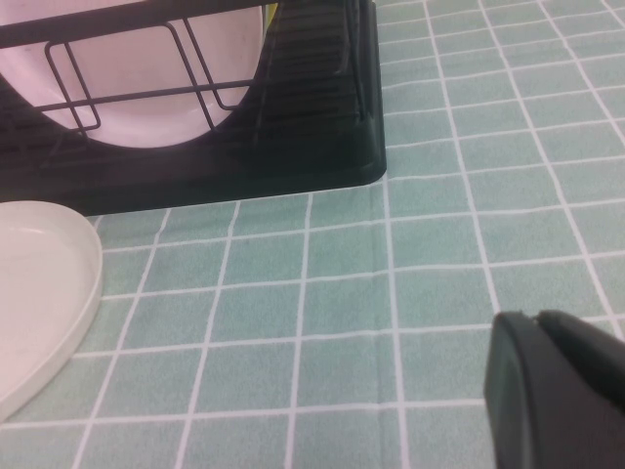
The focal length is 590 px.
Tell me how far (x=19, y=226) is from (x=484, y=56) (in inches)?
13.91

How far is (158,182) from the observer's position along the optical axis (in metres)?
0.383

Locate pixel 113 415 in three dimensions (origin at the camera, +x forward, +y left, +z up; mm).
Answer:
(271, 87, -80)

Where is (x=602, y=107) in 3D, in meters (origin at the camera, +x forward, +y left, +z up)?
(0.374, -0.187, 0.084)

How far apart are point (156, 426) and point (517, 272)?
0.599ft

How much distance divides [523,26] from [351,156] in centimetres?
22.0

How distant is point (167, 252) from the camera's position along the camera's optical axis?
355 millimetres

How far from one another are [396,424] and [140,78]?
284mm

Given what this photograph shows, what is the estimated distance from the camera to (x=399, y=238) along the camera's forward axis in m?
0.323

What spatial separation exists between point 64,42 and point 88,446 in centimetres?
23.5

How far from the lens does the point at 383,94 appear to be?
0.437 m

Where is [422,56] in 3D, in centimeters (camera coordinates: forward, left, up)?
(46.9, -9.3, 14.6)

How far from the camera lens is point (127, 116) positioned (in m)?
0.404

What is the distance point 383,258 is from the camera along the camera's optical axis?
1.028 feet

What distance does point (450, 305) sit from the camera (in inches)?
11.01

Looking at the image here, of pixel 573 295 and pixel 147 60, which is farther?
pixel 147 60

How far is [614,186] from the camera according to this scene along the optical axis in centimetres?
32.0

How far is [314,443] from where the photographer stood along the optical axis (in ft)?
0.780

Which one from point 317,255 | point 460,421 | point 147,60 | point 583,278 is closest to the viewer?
point 460,421

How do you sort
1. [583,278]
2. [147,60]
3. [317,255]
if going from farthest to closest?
1. [147,60]
2. [317,255]
3. [583,278]

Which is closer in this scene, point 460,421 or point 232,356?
point 460,421

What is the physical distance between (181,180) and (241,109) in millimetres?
69
